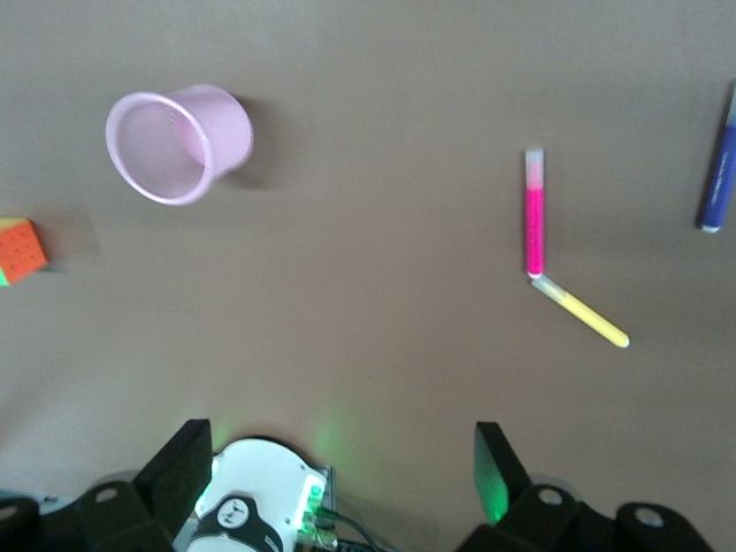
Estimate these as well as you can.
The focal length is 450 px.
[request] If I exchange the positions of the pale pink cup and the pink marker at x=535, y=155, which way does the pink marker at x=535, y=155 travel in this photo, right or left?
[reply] Left
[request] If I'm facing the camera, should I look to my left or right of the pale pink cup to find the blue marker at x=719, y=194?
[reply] Left
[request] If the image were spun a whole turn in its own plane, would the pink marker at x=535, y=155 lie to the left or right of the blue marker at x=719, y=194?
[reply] Left
